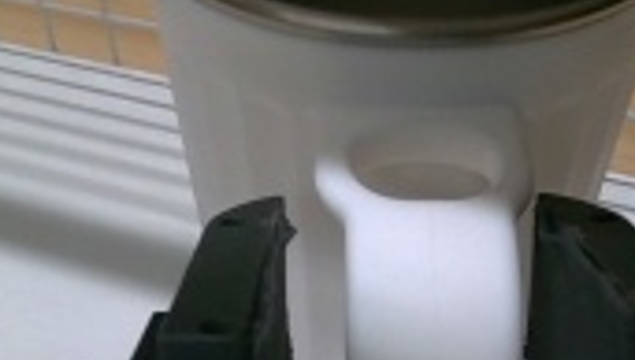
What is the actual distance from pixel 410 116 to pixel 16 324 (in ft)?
0.459

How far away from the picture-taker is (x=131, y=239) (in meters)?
0.217

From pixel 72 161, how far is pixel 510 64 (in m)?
0.171

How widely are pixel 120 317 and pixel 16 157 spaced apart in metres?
0.074

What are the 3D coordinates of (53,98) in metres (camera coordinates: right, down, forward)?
(-0.085, -0.026, 0.264)

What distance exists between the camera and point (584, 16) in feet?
0.350

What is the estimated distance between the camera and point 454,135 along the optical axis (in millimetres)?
95

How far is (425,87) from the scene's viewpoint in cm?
9.4

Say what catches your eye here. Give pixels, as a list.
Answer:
- handle (425, 332)

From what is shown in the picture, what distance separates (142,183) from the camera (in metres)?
0.233

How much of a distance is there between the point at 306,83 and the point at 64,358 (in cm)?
11.8

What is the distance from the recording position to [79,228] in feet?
0.724

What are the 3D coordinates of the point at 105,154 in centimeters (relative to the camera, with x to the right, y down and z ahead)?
(-6.3, -0.8, 24.3)

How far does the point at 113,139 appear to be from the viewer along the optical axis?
248mm

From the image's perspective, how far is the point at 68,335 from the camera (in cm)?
19.5
